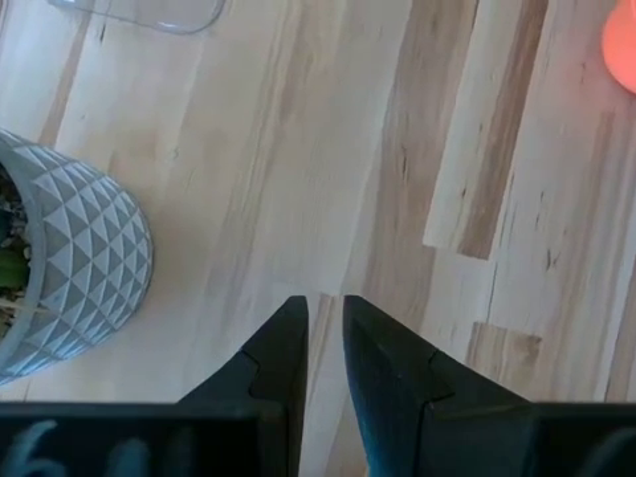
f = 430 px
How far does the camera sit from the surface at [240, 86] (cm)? 29.8 cm
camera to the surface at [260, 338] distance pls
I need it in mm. 79 mm
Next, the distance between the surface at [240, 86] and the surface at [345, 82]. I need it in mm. 73 mm
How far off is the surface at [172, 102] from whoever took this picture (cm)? 29.8 cm
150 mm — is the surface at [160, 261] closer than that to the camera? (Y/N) N
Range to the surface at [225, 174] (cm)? 29.4 cm
